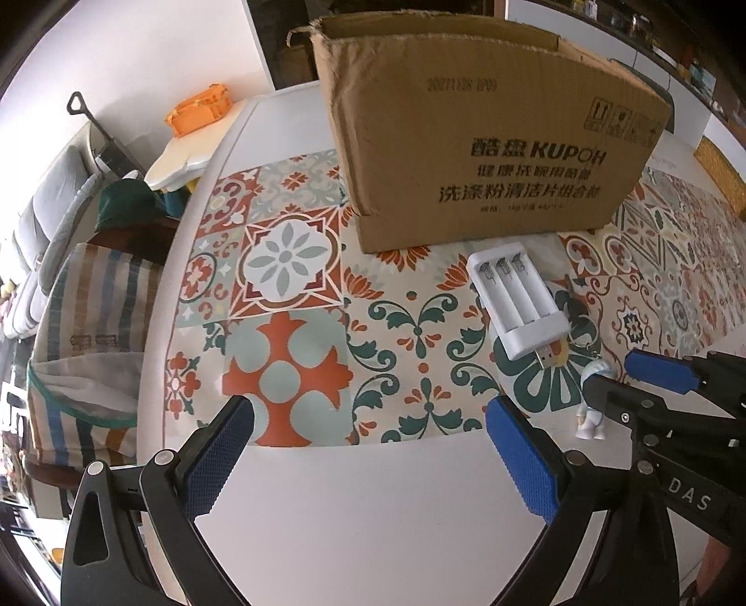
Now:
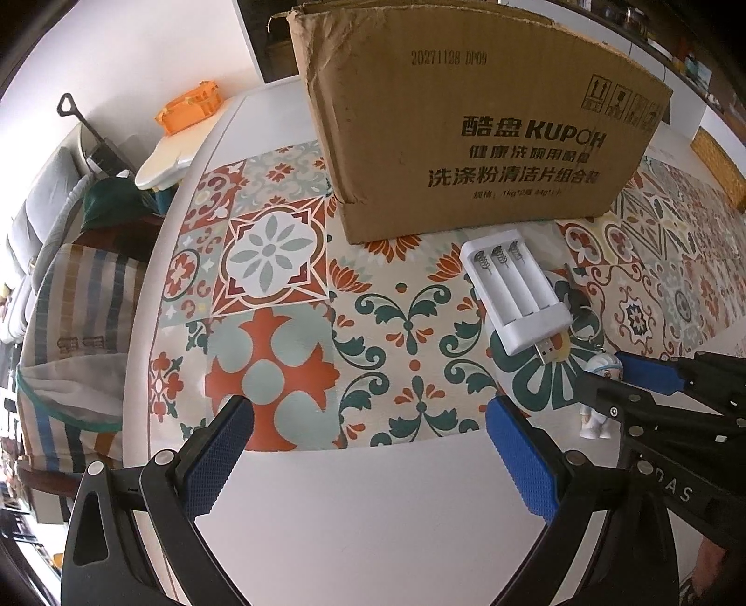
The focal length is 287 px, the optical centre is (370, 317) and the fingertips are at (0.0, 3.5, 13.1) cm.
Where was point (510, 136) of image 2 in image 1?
[516, 156]
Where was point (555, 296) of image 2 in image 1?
[555, 305]
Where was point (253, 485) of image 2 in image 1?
[264, 481]
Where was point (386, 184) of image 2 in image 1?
[400, 199]
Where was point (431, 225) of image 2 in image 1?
[440, 237]
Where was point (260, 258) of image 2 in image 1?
[276, 263]
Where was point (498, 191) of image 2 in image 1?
[504, 206]
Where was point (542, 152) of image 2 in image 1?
[546, 170]
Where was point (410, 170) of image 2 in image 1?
[423, 187]
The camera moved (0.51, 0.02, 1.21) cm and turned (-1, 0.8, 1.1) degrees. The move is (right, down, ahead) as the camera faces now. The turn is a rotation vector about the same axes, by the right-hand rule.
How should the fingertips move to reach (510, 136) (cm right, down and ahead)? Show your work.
Match in image 1: (516, 156)
Lens distortion: too large to triangulate
Estimated depth ≈ 11.3 cm
Right of the camera ≈ 7.2 cm
Down from the camera ≈ -9.3 cm
Offset = (right, down, depth) - fingertips = (7.2, -9.3, 11.3) - (0.0, 3.5, 13.1) = (7.2, -12.8, -1.8) cm
Between the fingers? no
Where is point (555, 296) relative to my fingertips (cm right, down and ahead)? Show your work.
Match in image 1: (555, 305)
Lens distortion: too large to triangulate
Estimated depth ≈ 15.3 cm
Right of the camera ≈ 11.6 cm
Down from the camera ≈ -1.3 cm
Offset = (right, down, depth) - fingertips = (11.6, -1.3, 15.3) - (0.0, 3.5, 13.1) = (11.6, -4.8, 2.2) cm
Between the fingers? no
